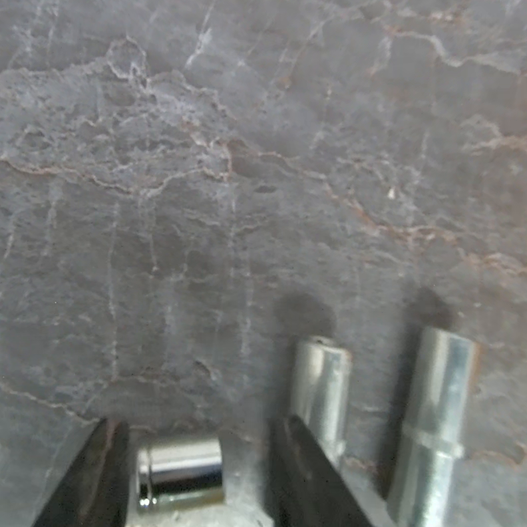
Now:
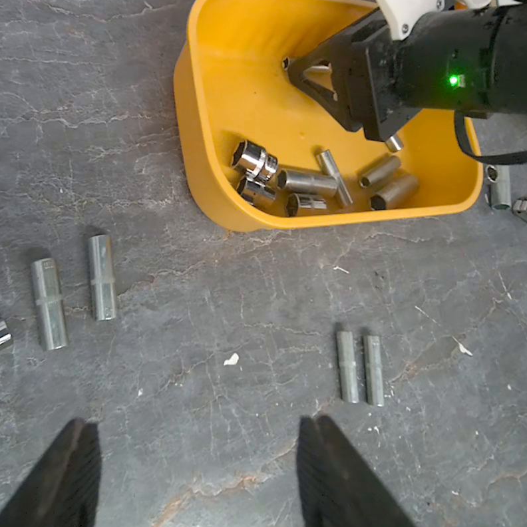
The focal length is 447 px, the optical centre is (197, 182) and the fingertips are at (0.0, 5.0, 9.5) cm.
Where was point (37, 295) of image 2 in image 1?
[294, 404]
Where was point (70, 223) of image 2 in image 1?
[390, 271]
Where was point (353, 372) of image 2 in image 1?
out of view
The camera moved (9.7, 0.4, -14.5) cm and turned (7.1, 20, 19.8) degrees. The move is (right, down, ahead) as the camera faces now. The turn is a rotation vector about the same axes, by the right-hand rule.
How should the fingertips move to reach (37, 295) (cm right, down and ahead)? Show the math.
Match in image 1: (294, 404)
Lens distortion: small
With the camera's turn undone = (294, 404) rotated by (-7.1, -20, -19.8) degrees = (221, 444)
Disparity in x = 221 - 37 = 184 px
Pixels from centre = 221 - 197 = 24 px
Depth = (focal length × move right - pixels from centre × move ahead) / disparity = (447 × 9.7 - 24 × (-14.5)) / 184 = (4335.9 - (-348)) / 184 = 4683.9 / 184 = 25.5 cm
Right of the camera ≈ -9.1 cm
Down from the camera ≈ 6.0 cm
Offset = (right, down, depth) - fingertips = (-9.1, 6.0, 25.5) - (0.0, 5.0, 9.5) = (-9.1, 1.0, 16.0) cm
Between the fingers? no
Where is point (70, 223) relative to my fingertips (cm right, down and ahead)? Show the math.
Match in image 1: (390, 271)
Lens distortion: small
With the camera's turn undone = (390, 271) rotated by (-7.1, -20, -19.8) degrees = (254, 278)
Disparity in x = 254 - 70 = 184 px
Pixels from centre = 254 - 197 = 57 px
Depth = (focal length × move right - pixels from centre × move ahead) / disparity = (447 × 9.7 - 57 × (-14.5)) / 184 = (4335.9 - (-826.5)) / 184 = 5162.4 / 184 = 28.1 cm
Right of the camera ≈ -8.0 cm
Down from the camera ≈ 2.4 cm
Offset = (right, down, depth) - fingertips = (-8.0, 2.4, 28.1) - (0.0, 5.0, 9.5) = (-8.0, -2.6, 18.6) cm
Between the fingers? no
